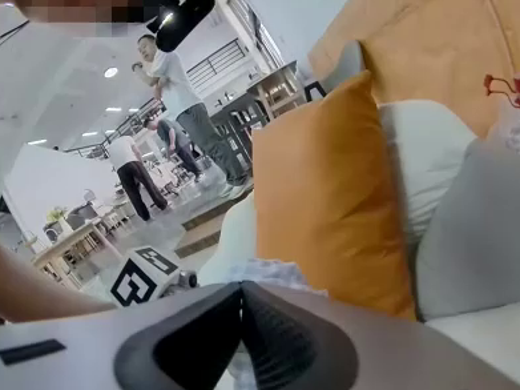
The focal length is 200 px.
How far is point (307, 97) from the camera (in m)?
1.31
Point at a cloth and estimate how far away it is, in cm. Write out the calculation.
Position in the image: (194, 119)
Edge pixels: (188, 110), (238, 184)
Apparent span = √((238 - 188)² + (184 - 110)²) = 89 px
Actual span ≈ 78.6 cm
Depth = focal length · actual span / apparent span = 200 · 78.6 / 89 = 176.6 cm
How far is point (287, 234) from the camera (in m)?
0.41
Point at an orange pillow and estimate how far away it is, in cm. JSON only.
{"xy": [327, 216], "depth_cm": 34.7}
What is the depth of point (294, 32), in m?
1.70
